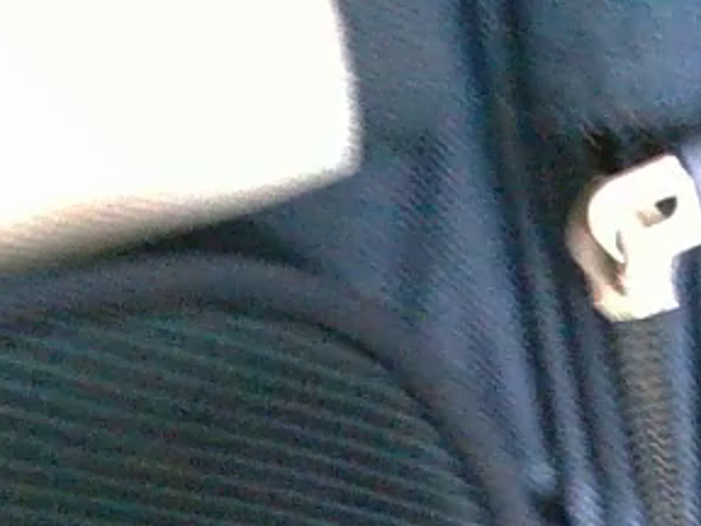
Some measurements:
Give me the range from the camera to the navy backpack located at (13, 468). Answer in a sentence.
It's about 7.9 centimeters away.
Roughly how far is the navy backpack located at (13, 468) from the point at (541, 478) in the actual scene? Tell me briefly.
About 5.4 centimeters apart.
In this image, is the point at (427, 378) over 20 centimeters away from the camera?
No
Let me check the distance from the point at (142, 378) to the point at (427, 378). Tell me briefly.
Around 2.7 centimeters.
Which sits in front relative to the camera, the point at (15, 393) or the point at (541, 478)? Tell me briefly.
Going with the point at (15, 393).
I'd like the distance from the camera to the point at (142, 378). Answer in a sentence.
That's 8.2 centimeters.
